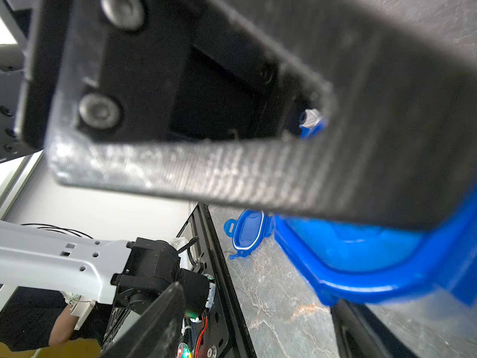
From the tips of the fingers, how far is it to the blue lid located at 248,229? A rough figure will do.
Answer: about 11 in
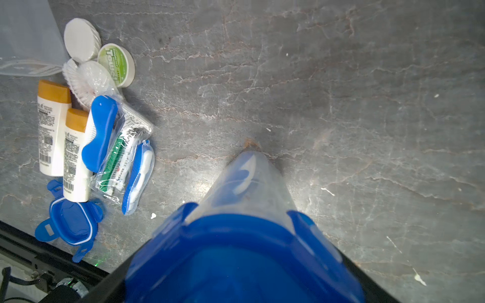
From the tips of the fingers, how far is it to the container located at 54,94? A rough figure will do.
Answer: about 11 in
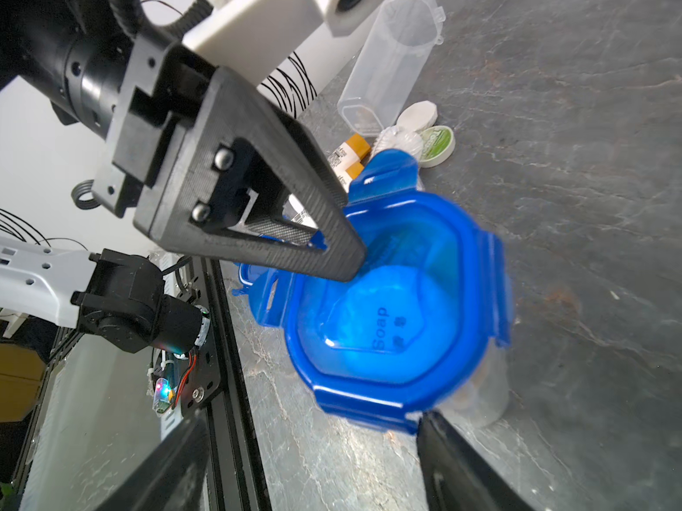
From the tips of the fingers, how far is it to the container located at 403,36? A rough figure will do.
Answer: about 17 in
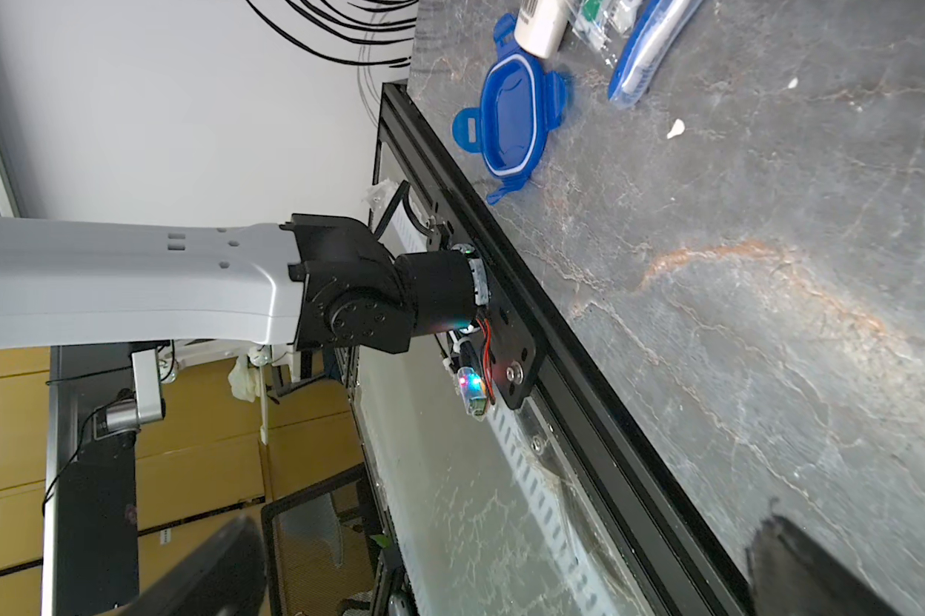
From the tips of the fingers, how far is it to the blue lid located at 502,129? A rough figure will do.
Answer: about 12 in
